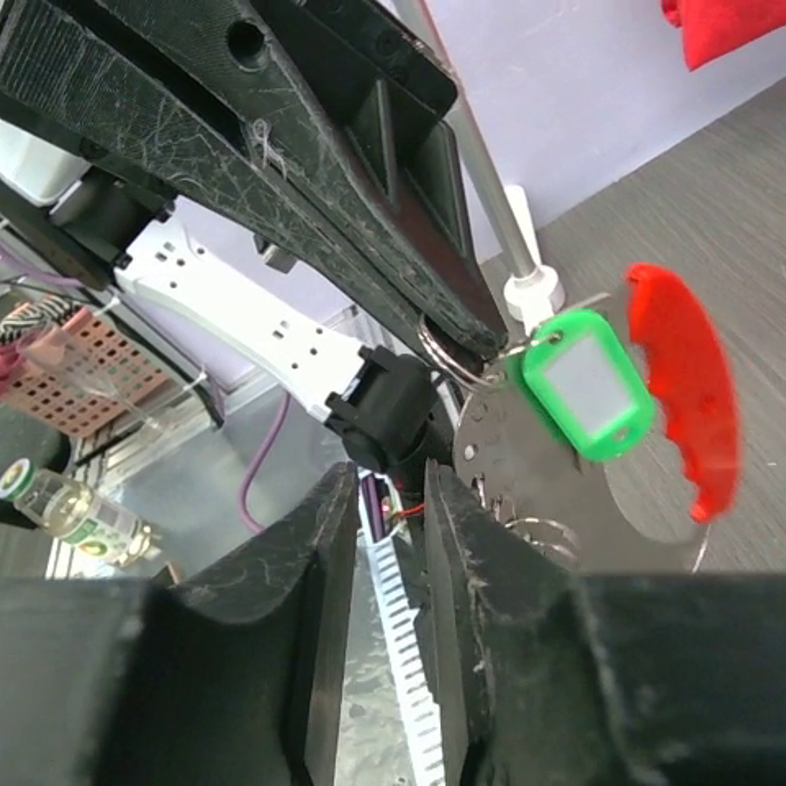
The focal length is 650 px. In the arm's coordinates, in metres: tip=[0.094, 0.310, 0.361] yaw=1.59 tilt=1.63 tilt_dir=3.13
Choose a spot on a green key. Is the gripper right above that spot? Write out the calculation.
Green key: at (591, 385)
Spot straight below the gripper: below the image
Offset right in the image ≈ 0.048 m
Offset up in the image ≈ 0.018 m
Image right, in the arm's axes = (cos(yaw), sin(yaw)) = (cos(1.59), sin(1.59)) = (-0.019, 1.000)
Image up, in the arm's axes = (-sin(yaw), cos(yaw)) = (-1.000, -0.019)
Move = offset right · image right + offset up · image up = 0.048 · (-0.019, 1.000) + 0.018 · (-1.000, -0.019) = (-0.019, 0.048) m
Goal = tip + move = (0.094, 0.310) + (-0.019, 0.048) = (0.075, 0.358) m
Length of the move = √((-0.019)² + 0.048²) = 0.052 m
Lined up (within 0.02 m)? 0.052 ≥ 0.02, so no
